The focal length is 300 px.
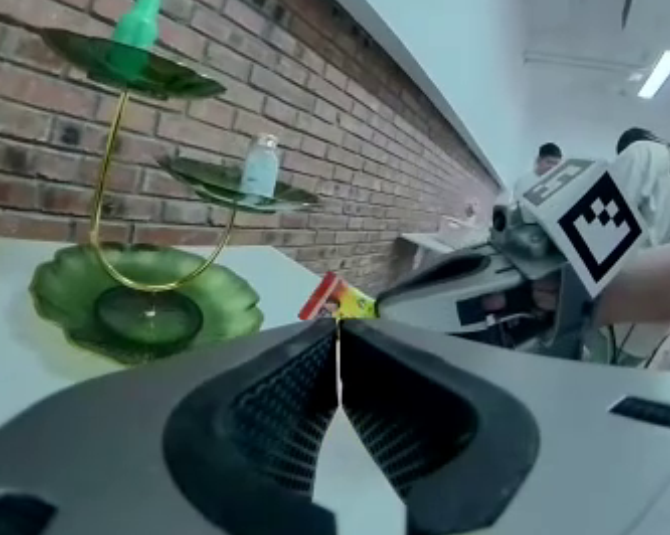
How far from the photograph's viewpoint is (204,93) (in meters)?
0.222

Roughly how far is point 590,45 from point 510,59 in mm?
1415

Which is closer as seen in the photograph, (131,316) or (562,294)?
(562,294)

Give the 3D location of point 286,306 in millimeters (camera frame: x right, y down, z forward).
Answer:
(-76, 63, 495)

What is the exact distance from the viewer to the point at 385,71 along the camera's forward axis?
0.969 metres

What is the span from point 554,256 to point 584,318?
48 millimetres

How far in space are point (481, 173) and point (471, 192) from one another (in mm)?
324

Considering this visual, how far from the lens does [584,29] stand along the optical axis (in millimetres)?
1918

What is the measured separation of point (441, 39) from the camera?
3.050ft

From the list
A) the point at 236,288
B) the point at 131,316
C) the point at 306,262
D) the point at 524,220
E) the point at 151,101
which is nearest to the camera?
the point at 524,220

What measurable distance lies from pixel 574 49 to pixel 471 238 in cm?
296.8

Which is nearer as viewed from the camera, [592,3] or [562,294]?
[562,294]

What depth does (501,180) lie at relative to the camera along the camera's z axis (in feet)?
10.565

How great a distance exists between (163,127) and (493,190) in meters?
4.138

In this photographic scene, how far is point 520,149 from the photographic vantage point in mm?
3623

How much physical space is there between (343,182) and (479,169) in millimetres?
2291

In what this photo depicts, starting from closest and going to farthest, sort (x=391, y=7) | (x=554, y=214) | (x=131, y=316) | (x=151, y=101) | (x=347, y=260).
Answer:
(x=554, y=214), (x=131, y=316), (x=151, y=101), (x=391, y=7), (x=347, y=260)

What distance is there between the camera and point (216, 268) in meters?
0.425

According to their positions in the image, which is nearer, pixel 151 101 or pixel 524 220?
pixel 524 220

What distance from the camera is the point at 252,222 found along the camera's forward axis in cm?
81.2

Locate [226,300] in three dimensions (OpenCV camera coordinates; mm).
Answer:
(-137, 46, 389)

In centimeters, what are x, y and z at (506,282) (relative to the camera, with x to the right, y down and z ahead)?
(10.9, 1.4, 18.7)

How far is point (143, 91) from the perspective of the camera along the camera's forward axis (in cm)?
19.6
